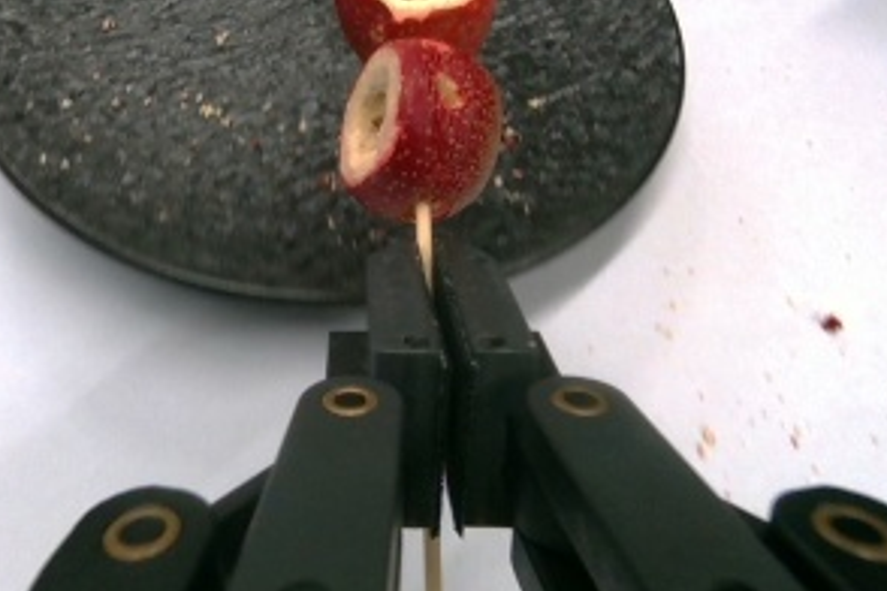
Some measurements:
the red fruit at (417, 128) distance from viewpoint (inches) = 3.4
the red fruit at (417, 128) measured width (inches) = 0.9
